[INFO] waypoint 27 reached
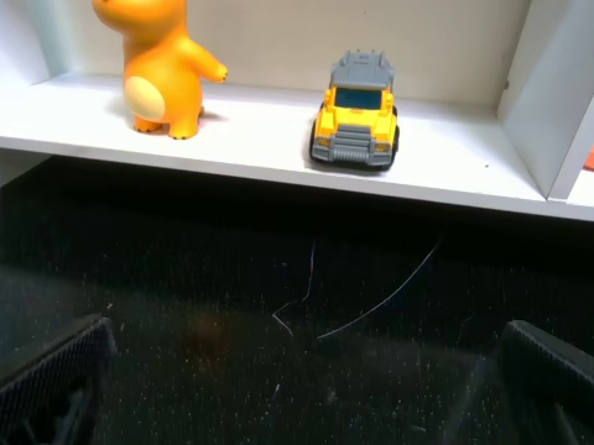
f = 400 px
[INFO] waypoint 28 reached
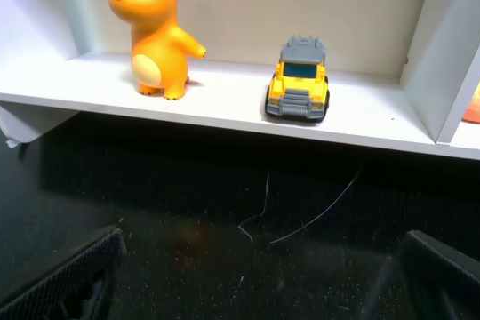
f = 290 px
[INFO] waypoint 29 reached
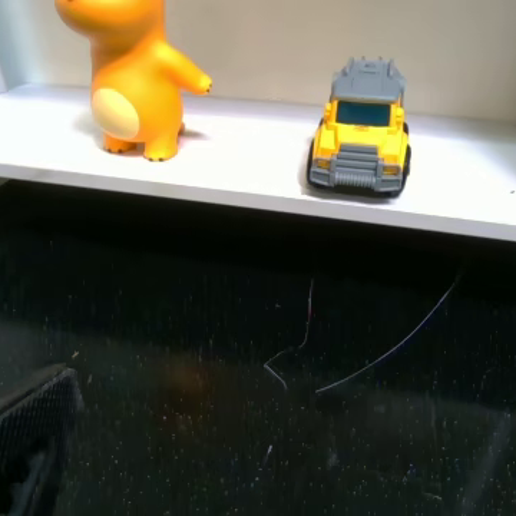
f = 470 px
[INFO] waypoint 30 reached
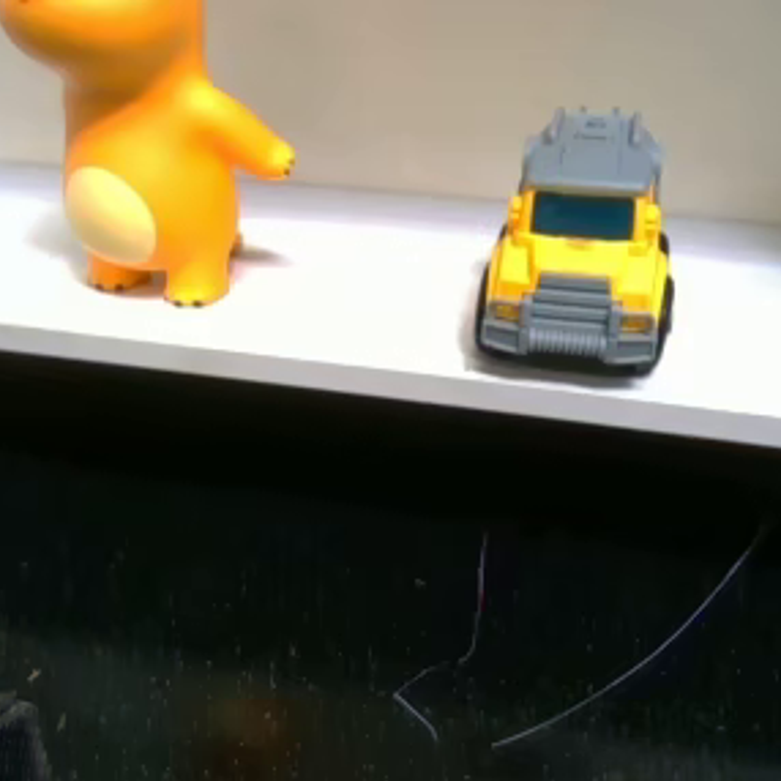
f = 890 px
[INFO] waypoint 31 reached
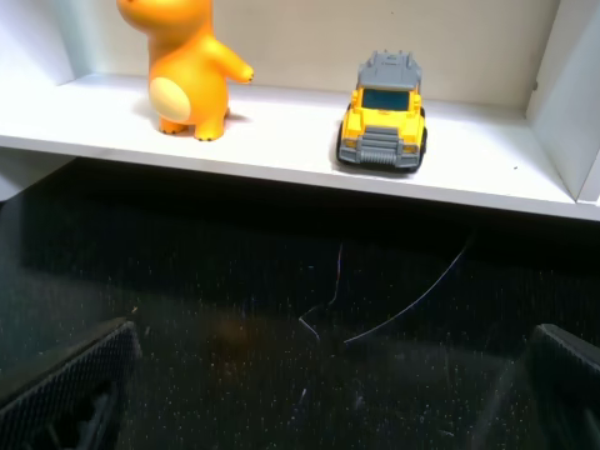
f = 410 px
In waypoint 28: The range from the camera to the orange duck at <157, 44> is 0.307 metres.
